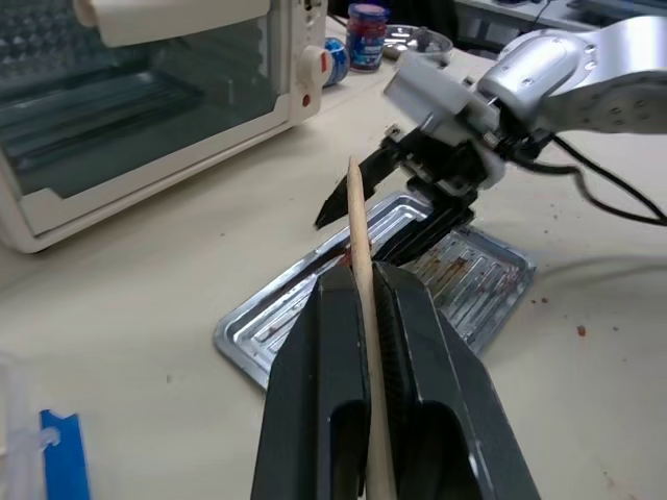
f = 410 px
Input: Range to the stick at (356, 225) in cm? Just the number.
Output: 11.4
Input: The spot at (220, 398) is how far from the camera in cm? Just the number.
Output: 21.8
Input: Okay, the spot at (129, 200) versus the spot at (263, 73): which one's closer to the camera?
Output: spot at (129, 200)
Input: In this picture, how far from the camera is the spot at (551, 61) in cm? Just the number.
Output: 24.7
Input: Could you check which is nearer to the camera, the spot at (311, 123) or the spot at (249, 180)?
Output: spot at (249, 180)
